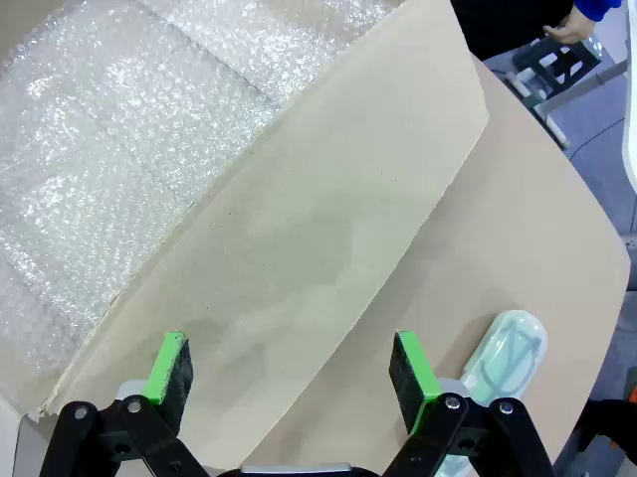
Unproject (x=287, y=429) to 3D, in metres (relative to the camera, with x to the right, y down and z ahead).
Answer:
(-0.023, 0.132, 0.234)

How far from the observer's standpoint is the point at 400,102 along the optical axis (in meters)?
0.199

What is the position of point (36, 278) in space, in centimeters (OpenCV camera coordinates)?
(-18.6, 2.2, 18.5)

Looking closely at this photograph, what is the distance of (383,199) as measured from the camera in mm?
212

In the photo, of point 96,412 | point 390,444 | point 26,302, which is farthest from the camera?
point 390,444

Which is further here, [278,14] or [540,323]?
[540,323]

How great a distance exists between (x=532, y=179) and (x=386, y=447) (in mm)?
288

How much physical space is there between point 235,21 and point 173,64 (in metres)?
0.062

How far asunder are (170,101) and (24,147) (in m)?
0.122

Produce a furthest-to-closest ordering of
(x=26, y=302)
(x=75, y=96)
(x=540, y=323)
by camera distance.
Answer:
(x=540, y=323) → (x=75, y=96) → (x=26, y=302)

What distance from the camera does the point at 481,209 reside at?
294mm

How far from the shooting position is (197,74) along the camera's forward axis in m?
0.235

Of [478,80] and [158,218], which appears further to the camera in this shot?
[478,80]

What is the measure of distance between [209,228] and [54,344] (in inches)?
4.92

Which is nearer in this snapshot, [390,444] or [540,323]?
[390,444]

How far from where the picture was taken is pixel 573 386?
310 mm

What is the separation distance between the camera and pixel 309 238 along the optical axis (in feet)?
0.599

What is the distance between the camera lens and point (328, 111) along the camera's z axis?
6.62 inches

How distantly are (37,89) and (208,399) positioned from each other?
0.863ft

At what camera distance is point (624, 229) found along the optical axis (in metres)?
1.668

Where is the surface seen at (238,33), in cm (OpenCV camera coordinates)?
(-6.3, -16.7, 24.4)

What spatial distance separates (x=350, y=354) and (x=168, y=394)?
0.169 metres

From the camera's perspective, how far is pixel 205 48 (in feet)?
0.785
